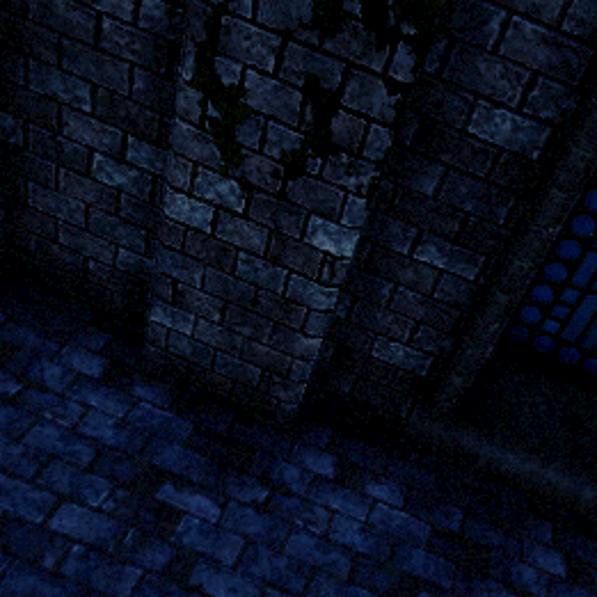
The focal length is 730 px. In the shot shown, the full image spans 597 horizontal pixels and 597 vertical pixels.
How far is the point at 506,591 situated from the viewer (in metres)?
3.95

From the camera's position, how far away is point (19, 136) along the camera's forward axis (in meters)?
4.29

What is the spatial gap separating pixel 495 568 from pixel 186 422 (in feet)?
6.51

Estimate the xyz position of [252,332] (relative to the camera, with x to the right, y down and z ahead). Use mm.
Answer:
(-229, 195, 4110)

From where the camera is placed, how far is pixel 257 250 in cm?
377

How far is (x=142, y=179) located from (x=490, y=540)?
9.39ft

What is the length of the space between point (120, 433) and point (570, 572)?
2741mm

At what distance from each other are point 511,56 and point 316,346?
1.81m

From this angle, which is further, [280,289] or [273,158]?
[280,289]

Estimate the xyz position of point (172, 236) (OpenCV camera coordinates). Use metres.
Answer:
(-0.62, -0.31, 3.92)

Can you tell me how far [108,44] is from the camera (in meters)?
3.76

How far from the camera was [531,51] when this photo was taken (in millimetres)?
3022

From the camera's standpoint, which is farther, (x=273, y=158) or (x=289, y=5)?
(x=273, y=158)

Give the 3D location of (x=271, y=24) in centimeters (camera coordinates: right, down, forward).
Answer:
(-9, -112, 309)

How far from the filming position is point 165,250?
13.1ft

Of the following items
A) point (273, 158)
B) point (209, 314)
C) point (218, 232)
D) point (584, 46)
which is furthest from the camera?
point (209, 314)

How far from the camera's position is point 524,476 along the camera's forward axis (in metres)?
3.98

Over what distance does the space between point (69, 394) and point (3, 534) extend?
0.91 meters

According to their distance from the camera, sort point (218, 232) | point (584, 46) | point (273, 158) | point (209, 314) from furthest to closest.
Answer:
point (209, 314), point (218, 232), point (273, 158), point (584, 46)

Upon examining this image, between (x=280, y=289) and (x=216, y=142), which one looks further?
(x=280, y=289)

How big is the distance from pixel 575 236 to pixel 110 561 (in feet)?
9.58

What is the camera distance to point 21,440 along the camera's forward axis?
4067mm

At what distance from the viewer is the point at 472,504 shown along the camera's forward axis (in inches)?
171
